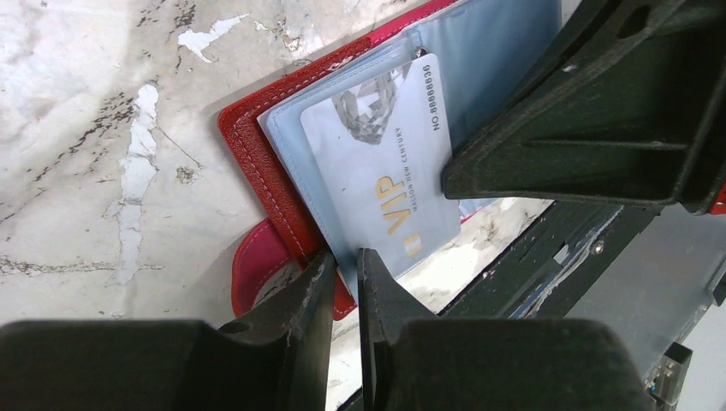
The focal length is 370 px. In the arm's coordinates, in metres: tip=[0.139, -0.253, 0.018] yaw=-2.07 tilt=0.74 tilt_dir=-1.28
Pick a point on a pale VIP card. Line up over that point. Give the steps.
Pale VIP card: at (377, 128)
Where the gripper would land: (348, 256)
Error right in the image ~ 0.008 m
Error up in the image ~ 0.051 m
Image right, in the arm's axes = (cos(yaw), sin(yaw)) = (cos(-2.07), sin(-2.07)) = (-0.479, -0.878)
Image up, in the arm's axes = (-sin(yaw), cos(yaw)) = (0.878, -0.479)
Move = error right * image right + error up * image up = 0.008 * (-0.479, -0.878) + 0.051 * (0.878, -0.479) = (0.041, -0.031) m
New position = tip + move = (0.139, -0.253) + (0.041, -0.031) = (0.180, -0.284) m
Distance to move = sqrt(0.041**2 + (-0.031)**2) = 0.051 m
Lined up already (within 0.02 m)? 0.051 >= 0.02, so no
